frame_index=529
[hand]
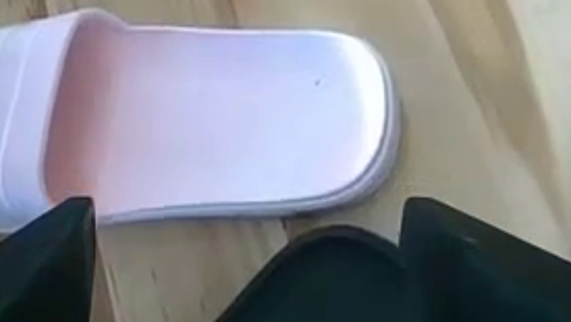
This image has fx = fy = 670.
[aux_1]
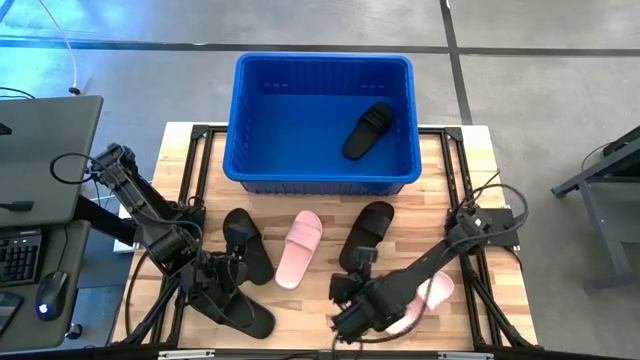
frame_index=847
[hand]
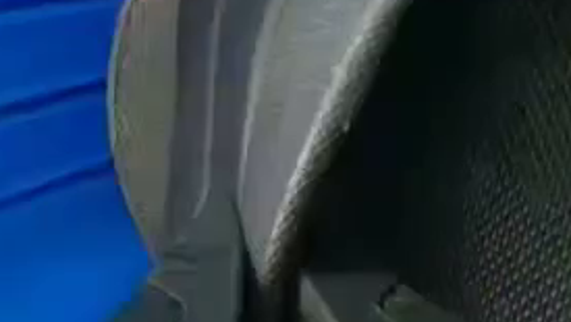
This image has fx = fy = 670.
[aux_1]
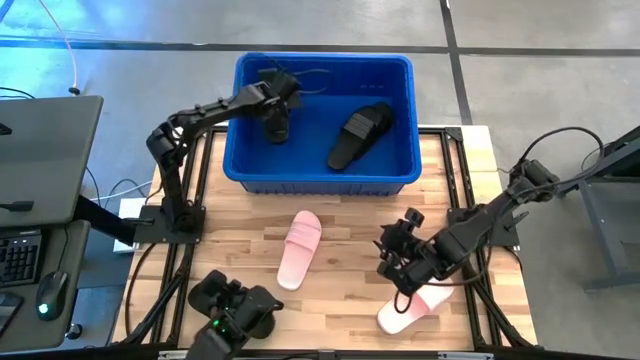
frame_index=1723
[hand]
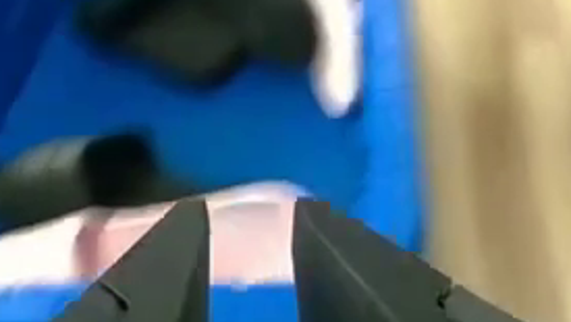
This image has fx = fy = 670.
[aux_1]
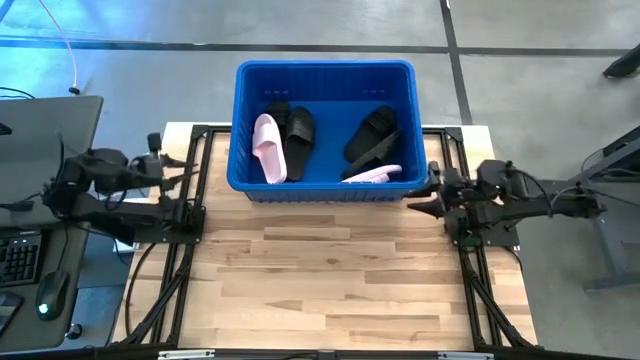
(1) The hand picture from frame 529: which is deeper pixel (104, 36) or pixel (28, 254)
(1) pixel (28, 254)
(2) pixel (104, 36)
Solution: 2
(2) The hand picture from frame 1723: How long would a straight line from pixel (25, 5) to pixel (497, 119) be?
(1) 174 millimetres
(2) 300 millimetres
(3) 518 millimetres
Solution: 3
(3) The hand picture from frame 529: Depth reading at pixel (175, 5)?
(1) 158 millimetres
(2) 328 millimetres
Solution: 2
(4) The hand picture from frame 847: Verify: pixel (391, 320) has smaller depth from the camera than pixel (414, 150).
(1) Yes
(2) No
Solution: 1
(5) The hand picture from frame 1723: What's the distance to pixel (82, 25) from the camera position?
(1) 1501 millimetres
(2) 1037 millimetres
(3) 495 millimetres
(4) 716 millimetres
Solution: 4
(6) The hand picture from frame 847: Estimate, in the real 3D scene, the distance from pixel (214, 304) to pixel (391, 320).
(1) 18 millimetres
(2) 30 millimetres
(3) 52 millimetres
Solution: 1
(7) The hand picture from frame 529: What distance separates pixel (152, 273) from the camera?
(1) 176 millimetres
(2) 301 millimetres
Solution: 2
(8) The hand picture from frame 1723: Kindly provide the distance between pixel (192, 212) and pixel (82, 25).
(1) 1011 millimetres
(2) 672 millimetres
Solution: 2
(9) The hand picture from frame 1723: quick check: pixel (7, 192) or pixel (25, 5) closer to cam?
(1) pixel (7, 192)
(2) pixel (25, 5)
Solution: 1
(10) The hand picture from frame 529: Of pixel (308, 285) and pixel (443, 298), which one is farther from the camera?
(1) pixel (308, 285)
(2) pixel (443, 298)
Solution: 1
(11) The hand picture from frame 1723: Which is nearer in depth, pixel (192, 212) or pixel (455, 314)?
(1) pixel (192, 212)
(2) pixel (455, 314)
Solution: 2
